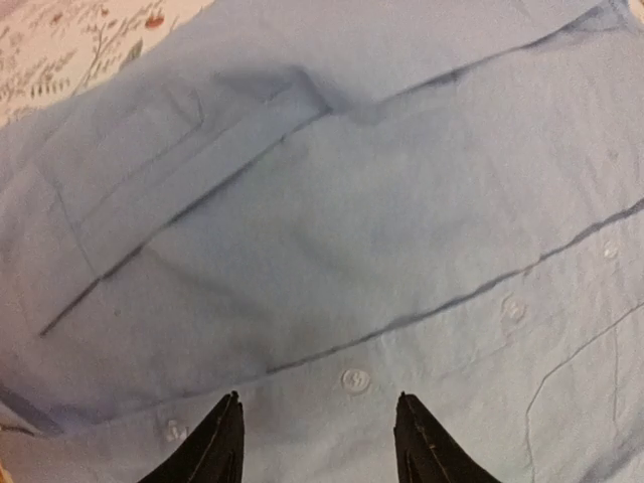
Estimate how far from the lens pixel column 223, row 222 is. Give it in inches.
6.3 inches

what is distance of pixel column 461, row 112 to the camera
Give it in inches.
6.7 inches

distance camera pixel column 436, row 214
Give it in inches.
6.3 inches

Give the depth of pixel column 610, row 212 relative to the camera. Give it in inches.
6.2 inches

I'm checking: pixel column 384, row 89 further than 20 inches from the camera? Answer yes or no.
no

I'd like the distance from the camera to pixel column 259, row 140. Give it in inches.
6.5 inches

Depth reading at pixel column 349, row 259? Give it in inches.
6.1 inches

